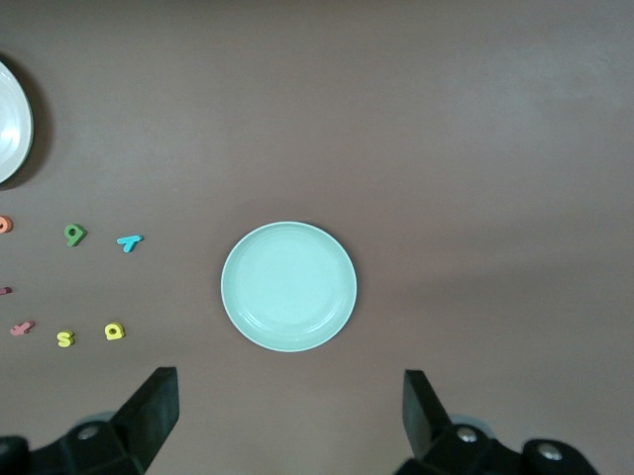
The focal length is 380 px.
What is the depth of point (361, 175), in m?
0.56
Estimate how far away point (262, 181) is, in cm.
56.1
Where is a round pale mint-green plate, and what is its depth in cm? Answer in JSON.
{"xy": [289, 287], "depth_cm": 58.2}
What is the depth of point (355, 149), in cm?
55.3
